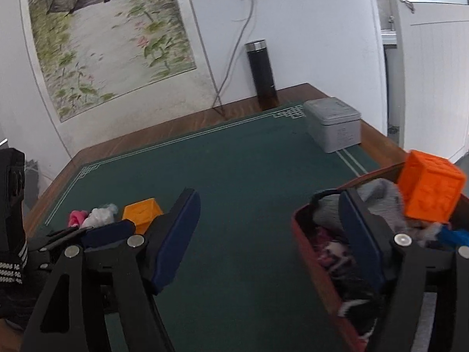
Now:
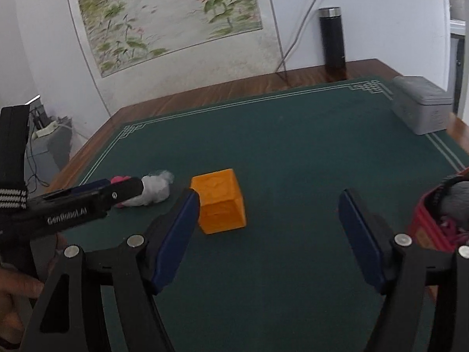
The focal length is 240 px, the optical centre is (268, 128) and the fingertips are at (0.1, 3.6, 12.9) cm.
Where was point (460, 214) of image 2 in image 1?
[326, 224]
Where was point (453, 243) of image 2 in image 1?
[319, 251]
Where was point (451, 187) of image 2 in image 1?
[318, 200]
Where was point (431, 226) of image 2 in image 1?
[301, 236]
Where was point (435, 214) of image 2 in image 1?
[308, 226]
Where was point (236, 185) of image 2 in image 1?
[156, 211]
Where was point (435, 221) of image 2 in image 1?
[305, 233]
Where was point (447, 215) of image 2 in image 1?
[320, 226]
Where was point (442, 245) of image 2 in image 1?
[309, 253]
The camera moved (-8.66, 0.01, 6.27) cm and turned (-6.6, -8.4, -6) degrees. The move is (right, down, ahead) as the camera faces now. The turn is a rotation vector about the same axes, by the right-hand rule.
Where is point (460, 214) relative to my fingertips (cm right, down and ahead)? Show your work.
In image 1: (326, 224)
Lens distortion: too large to triangulate
Depth ≈ 14.5 cm
Right of the camera ≈ 16.4 cm
Down from the camera ≈ 7.3 cm
Offset = (right, down, depth) - fingertips = (16.4, 7.3, 14.5) - (0.1, 3.6, 12.9) = (16.3, 3.7, 1.6) cm
Is that point where the fingertips would close? no
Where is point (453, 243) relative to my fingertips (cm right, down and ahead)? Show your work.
In image 1: (319, 251)
Lens distortion: too large to triangulate
Depth ≈ 13.6 cm
Right of the camera ≈ 15.3 cm
Down from the camera ≈ 9.5 cm
Offset = (right, down, depth) - fingertips = (15.3, 9.5, 13.6) - (0.1, 3.6, 12.9) = (15.2, 5.9, 0.7) cm
Is that point where the fingertips would close? no
